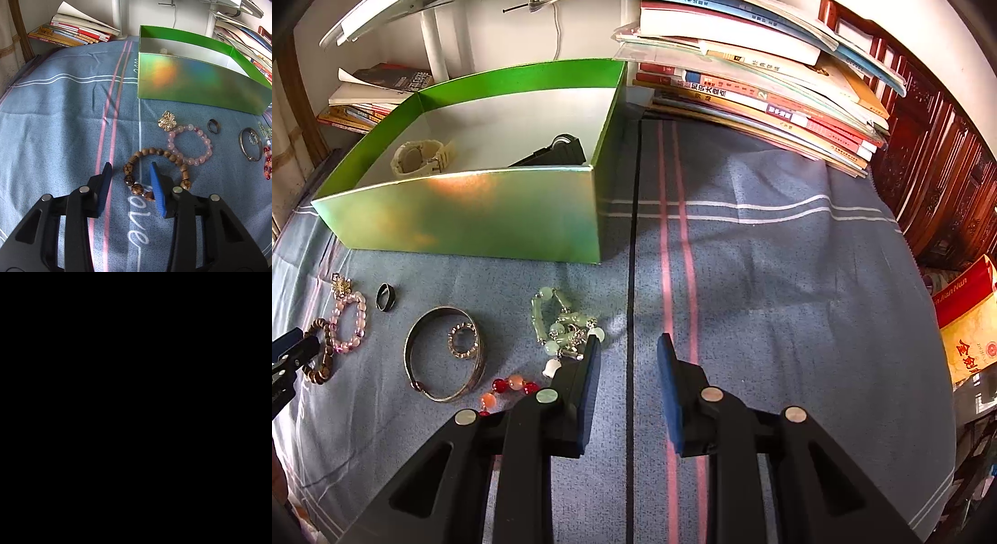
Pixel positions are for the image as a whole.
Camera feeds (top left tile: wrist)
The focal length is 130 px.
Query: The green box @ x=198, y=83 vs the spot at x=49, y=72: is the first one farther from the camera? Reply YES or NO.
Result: NO.
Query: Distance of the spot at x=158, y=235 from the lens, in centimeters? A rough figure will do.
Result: About 9 cm.
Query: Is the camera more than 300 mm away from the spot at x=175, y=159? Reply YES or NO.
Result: NO.
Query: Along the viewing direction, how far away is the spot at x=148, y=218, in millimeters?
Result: About 103 mm.
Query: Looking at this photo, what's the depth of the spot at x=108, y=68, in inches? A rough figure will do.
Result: About 9 in.
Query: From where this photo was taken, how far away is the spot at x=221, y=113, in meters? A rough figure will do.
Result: About 0.18 m.
